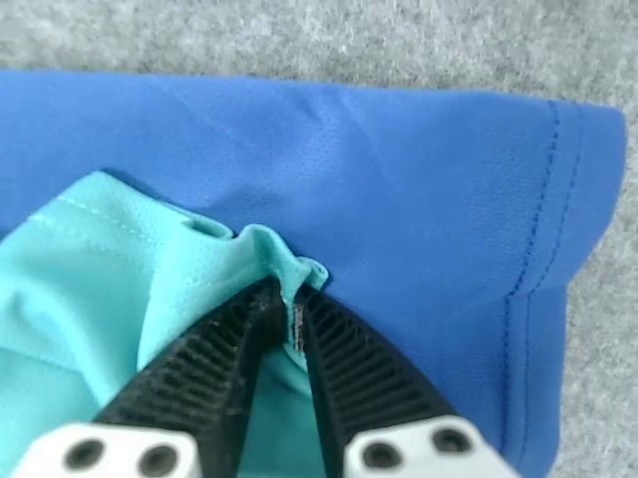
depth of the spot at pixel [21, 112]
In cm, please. approximately 10.8 cm
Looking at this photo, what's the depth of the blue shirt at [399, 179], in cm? approximately 11.6 cm
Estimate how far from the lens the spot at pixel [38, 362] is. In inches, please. approximately 4.4 in
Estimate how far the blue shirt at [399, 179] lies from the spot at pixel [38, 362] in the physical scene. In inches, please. approximately 4.0 in
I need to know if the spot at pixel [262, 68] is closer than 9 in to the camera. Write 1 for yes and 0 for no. 1
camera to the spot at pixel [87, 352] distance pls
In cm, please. approximately 11.1 cm
